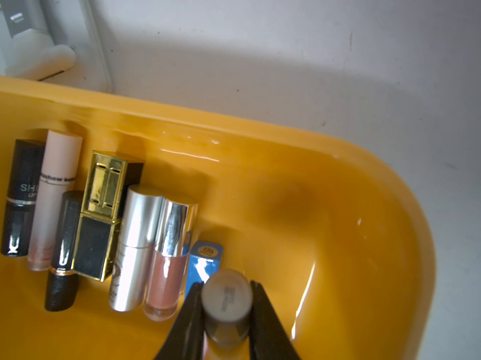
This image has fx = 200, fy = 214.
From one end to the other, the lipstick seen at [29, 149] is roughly 8 centimetres.
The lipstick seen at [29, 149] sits 13 centimetres from the camera.
